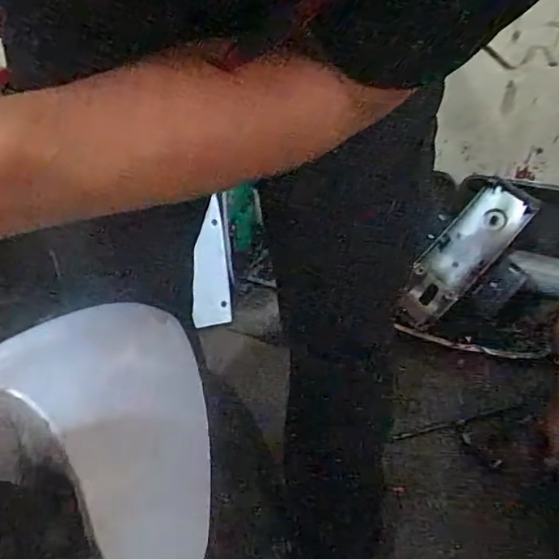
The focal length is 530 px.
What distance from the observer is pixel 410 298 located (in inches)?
49.40

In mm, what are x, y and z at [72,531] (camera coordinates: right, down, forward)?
(-120, 146, 304)

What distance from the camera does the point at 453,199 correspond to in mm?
1249

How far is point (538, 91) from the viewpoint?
3.386ft

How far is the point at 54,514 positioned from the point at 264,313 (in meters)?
1.043

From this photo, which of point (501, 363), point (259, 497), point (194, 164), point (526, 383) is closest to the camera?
point (194, 164)

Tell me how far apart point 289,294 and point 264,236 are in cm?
23.7

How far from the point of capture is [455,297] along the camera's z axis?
1.183 m

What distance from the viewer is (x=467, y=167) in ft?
4.058

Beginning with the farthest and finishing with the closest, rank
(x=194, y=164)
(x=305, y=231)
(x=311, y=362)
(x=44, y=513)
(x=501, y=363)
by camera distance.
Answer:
(x=305, y=231) > (x=311, y=362) > (x=501, y=363) > (x=44, y=513) > (x=194, y=164)

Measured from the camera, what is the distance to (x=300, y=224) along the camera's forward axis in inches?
59.45

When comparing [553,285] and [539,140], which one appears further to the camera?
[539,140]

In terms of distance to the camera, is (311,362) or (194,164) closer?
(194,164)

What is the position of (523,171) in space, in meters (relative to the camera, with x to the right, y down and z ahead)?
(0.541, -0.240, 1.168)

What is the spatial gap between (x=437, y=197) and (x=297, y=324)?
1.501 feet

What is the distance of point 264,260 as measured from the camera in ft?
4.824

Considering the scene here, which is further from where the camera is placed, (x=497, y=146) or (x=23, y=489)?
(x=497, y=146)

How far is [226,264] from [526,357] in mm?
717

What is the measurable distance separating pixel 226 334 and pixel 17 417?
957mm

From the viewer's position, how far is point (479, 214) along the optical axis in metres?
1.214

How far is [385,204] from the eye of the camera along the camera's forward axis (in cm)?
139.3

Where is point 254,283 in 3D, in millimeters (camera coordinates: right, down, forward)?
(-68, 11, 1424)

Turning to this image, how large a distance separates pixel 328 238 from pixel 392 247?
192 millimetres
